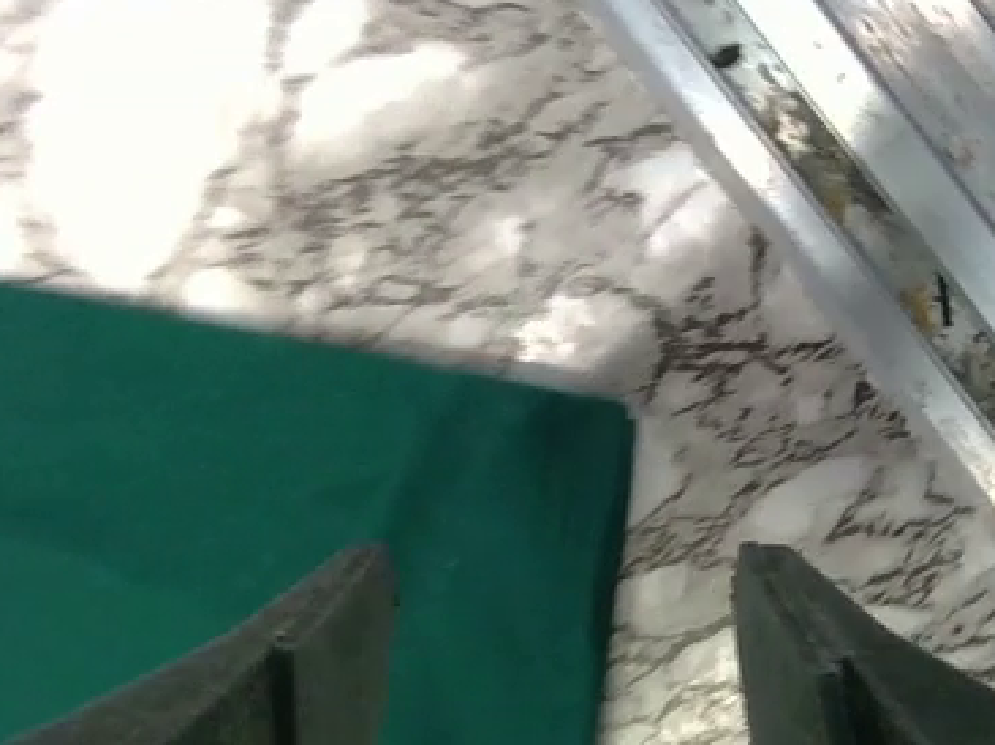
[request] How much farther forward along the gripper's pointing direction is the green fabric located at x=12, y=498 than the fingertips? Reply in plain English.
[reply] The forward distance from the fingertips along the gripper's axis to the green fabric is 0.037 m.
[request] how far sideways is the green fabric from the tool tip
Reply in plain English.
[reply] The arm's lateral step to align the jaws with the green fabric is 0.105 m to the left.
